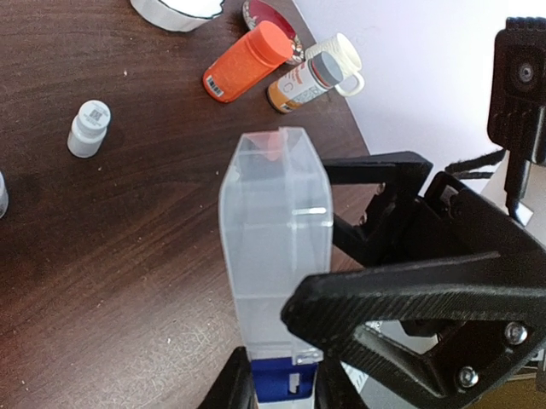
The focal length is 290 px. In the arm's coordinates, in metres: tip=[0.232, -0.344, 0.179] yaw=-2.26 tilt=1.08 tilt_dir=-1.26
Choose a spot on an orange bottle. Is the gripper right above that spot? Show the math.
Orange bottle: at (258, 53)
Spot straight below the gripper: (283, 361)
Offset right in the image ~ 0.033 m (measured in the arm's xy plane; from this camera angle, the point appears left of the landing spot)
Offset up in the image ~ 0.270 m
Image right, in the arm's axes = (cos(yaw), sin(yaw)) = (cos(-2.26), sin(-2.26)) = (-0.636, -0.772)
Image up, in the arm's axes = (-sin(yaw), cos(yaw)) = (0.772, -0.636)
Move = offset right * image right + offset up * image up = 0.033 * (-0.636, -0.772) + 0.270 * (0.772, -0.636) = (0.187, -0.197) m
New position = tip + move = (0.232, -0.344) + (0.187, -0.197) = (0.419, -0.541) m
Length of the move = sqrt(0.187**2 + (-0.197)**2) = 0.272 m
Lined up (within 0.02 m)? 0.272 >= 0.02, so no
